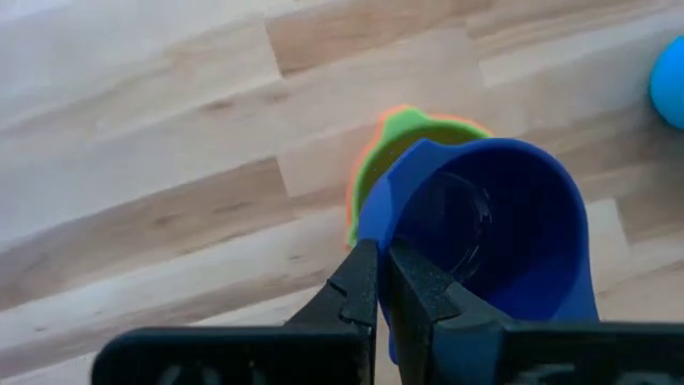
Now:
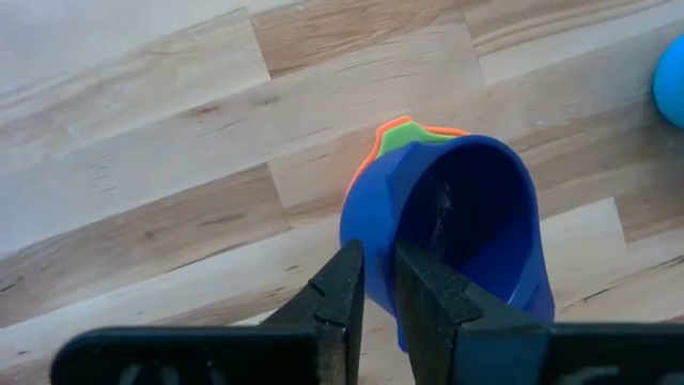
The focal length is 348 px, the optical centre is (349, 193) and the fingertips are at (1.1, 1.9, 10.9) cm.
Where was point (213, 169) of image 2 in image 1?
[224, 160]
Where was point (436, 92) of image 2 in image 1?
[437, 90]
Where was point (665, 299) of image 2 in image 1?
[667, 303]
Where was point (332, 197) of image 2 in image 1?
[336, 188]
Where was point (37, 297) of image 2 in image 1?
[52, 278]
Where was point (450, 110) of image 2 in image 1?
[452, 109]
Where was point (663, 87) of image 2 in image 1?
[660, 90]
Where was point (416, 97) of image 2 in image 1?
[419, 96]
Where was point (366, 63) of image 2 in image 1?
[371, 64]
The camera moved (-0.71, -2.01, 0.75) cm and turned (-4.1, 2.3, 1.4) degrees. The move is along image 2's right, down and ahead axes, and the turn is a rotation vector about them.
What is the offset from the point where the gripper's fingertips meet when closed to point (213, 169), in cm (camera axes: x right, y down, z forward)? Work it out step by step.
In image 1: (224, 160)
Lens distortion: small
Without the rotation = (224, 160) rotated by (4.1, -2.3, -1.4) degrees = (206, 137)
Shift in y = 137 - 169 = -32 px
Pixels from centre = 137 - 193 = -56 px
Depth = (focal length × move down - pixels from centre × move ahead) / shift = (348 × (-2.01) - (-56) × 0.75) / (-32) = (-699.48 - (-42)) / (-32) = -657.48 / (-32) = 20.5 cm
Right of the camera = (x - centre x) × depth / focal length = (213 - 349) × 20.5 / 348 = -8.0 cm
Down from the camera = (y - centre y) × depth / focal length = (169 - 193) × 20.5 / 348 = -1.4 cm
Offset = (right, down, depth) - fingertips = (-8.0, -1.4, 20.5) - (1.1, 1.9, 10.9) = (-9.1, -3.3, 9.6) cm
Between the fingers? no
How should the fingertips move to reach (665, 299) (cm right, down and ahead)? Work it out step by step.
In image 1: (667, 303)
Lens distortion: small
Without the rotation = (667, 303) rotated by (4.1, -2.3, -1.4) degrees = (639, 266)
Shift in y = 266 - 299 = -33 px
Pixels from centre = 266 - 193 = 73 px
Depth = (focal length × move down - pixels from centre × move ahead) / shift = (348 × (-2.01) - 73 × 0.75) / (-33) = (-699.48 - 54.75) / (-33) = -754.23 / (-33) = 22.9 cm
Right of the camera ≈ 21.1 cm
Down from the camera ≈ 7.1 cm
Offset = (right, down, depth) - fingertips = (21.1, 7.1, 22.9) - (1.1, 1.9, 10.9) = (20.0, 5.2, 12.0) cm
Between the fingers? no
